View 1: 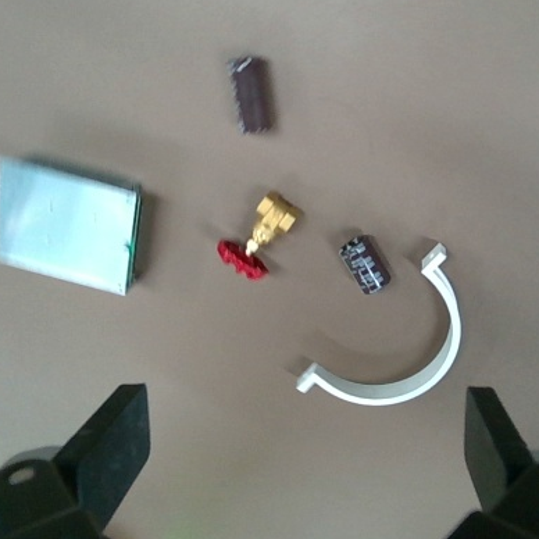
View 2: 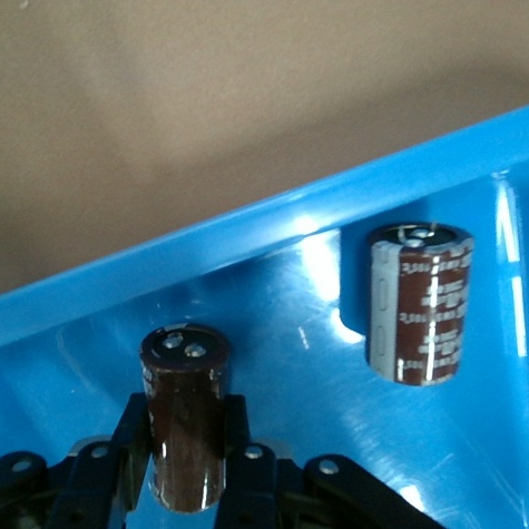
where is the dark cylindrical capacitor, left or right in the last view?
right

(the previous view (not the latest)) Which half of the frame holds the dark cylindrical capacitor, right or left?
right

